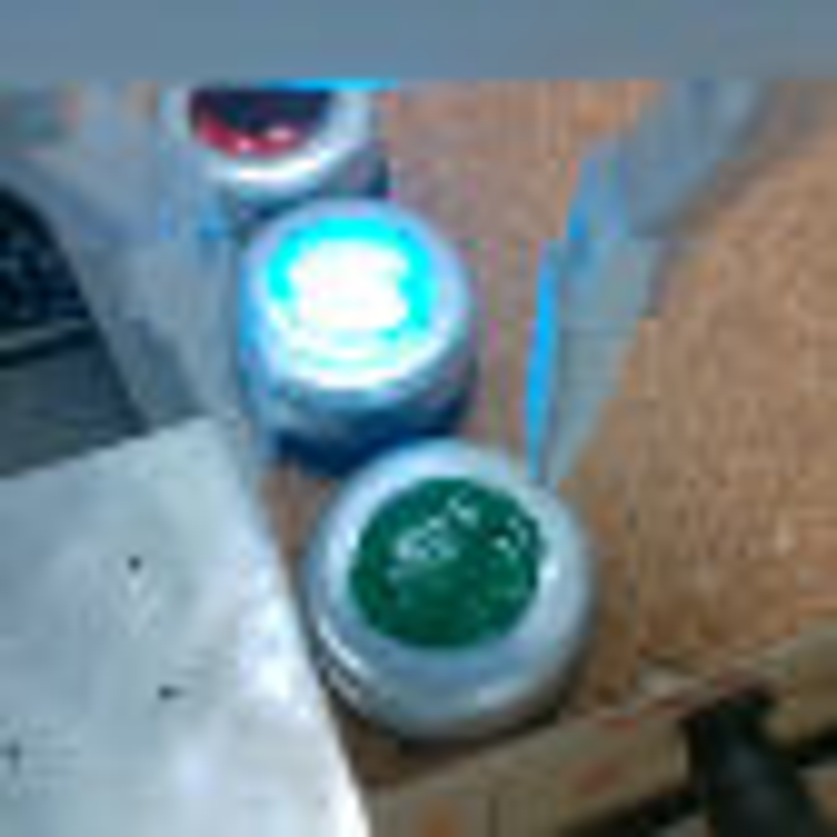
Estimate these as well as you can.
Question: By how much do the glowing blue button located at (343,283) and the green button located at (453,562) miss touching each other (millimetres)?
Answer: 34 millimetres

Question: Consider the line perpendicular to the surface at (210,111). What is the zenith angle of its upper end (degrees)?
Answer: 28 degrees

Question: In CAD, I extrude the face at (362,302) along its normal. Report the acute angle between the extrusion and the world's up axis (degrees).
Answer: 6 degrees

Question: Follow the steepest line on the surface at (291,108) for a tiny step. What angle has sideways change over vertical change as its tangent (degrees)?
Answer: 79 degrees

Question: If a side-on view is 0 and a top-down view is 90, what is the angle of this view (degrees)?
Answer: 62 degrees

